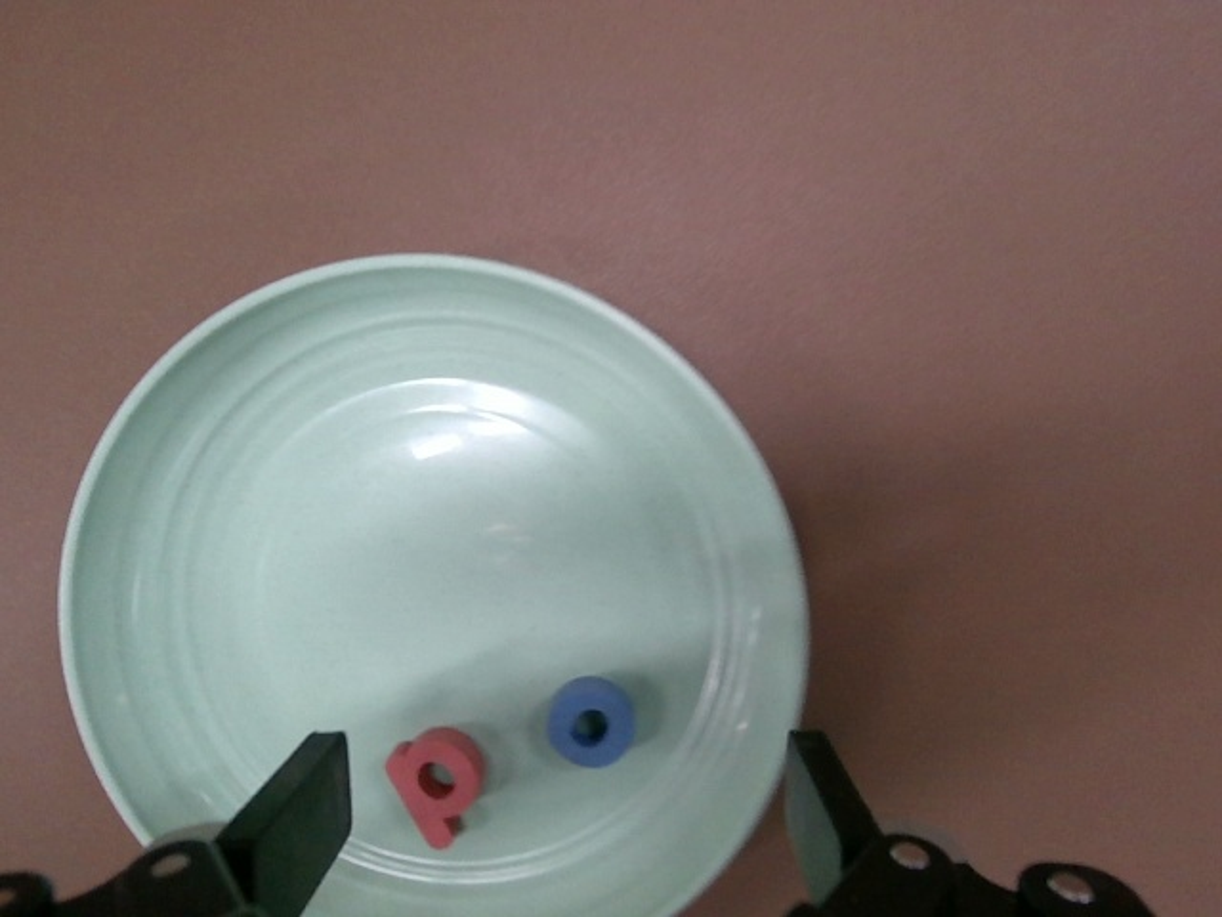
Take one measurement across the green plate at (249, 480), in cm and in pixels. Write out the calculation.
Physical size ≈ 19.4 cm
Edges: (60, 586), (802, 586)
Apparent size = 802 - 60 = 742 px
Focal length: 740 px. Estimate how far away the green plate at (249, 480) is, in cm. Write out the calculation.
Depth = focal length · physical size / apparent size = 740 · 19.4 / 742 = 19.3 cm
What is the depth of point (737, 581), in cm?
19.7
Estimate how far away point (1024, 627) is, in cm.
21.3
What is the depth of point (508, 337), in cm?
19.6
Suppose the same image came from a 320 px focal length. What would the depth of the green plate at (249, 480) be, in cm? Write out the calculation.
Depth = focal length · physical size / apparent size = 320 · 19.4 / 742 = 8.4 cm
